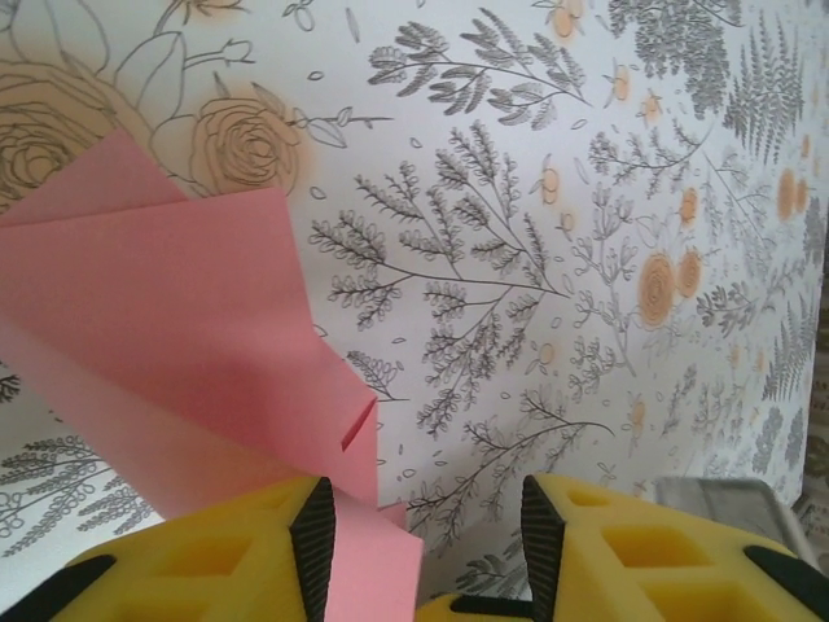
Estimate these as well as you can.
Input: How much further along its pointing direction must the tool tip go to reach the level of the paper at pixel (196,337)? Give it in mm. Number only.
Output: 33
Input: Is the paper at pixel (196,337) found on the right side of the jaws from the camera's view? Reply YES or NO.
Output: NO
